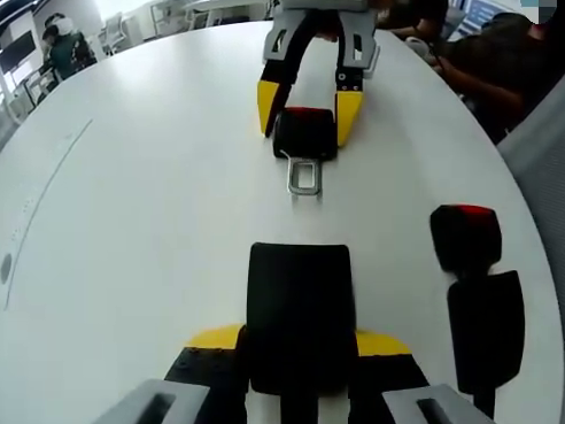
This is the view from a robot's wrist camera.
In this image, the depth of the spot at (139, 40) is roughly 287.2 cm.
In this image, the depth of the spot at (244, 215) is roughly 16.7 cm.
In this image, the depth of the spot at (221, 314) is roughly 13.0 cm.
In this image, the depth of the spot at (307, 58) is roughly 31.9 cm.
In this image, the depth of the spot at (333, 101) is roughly 24.3 cm.
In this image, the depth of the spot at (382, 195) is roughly 17.2 cm.
